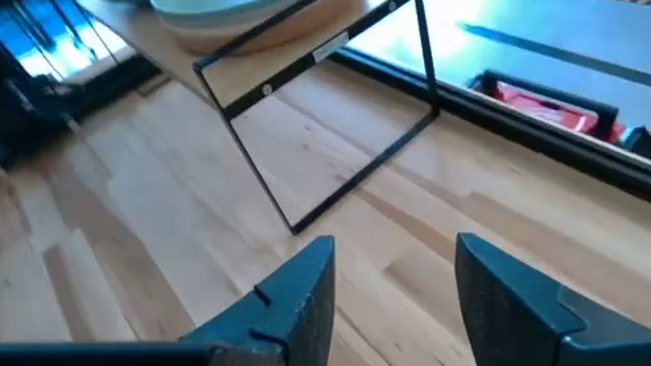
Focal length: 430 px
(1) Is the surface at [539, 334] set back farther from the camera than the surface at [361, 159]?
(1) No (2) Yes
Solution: 1
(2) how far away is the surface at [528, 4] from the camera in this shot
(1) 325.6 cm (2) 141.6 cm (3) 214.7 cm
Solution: 3
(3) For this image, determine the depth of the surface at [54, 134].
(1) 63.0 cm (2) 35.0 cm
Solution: 1
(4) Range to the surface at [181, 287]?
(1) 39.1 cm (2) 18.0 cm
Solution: 1
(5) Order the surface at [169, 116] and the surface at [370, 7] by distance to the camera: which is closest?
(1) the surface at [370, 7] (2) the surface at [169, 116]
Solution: 1
